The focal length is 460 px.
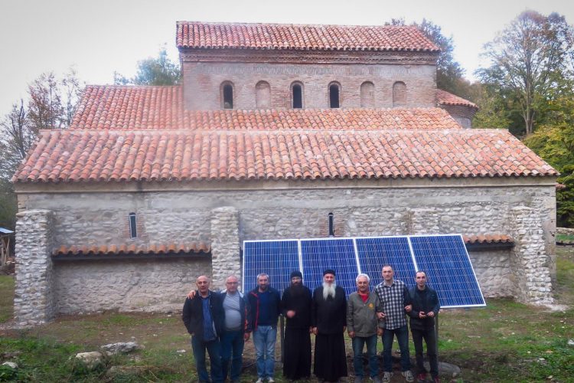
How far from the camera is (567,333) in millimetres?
9375

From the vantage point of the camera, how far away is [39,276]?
10711mm

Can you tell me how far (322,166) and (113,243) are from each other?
5690mm

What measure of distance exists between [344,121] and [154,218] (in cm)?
892

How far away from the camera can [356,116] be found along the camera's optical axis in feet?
60.0

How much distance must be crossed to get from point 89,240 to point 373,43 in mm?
13929

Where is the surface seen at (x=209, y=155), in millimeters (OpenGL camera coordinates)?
(-2154, 987, -12742)

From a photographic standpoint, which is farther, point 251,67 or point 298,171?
point 251,67

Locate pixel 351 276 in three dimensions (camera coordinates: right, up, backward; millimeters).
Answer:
(1139, -1490, -8094)

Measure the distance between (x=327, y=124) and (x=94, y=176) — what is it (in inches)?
355

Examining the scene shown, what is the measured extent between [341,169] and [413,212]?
7.11ft

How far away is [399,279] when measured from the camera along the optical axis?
8.08 metres

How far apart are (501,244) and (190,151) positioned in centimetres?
879

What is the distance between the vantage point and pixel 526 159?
1305 cm

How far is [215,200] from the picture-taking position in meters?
11.8

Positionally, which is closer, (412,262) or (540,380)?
(540,380)

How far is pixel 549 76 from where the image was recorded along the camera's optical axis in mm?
31406

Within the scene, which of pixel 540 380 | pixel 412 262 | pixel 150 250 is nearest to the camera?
pixel 540 380

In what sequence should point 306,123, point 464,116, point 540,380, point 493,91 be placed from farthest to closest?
point 493,91, point 464,116, point 306,123, point 540,380

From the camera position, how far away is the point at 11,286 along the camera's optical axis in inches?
655

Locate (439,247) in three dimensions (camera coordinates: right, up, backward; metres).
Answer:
(2.87, -1.06, -8.64)

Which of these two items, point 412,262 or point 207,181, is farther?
point 207,181

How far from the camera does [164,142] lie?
1324 centimetres
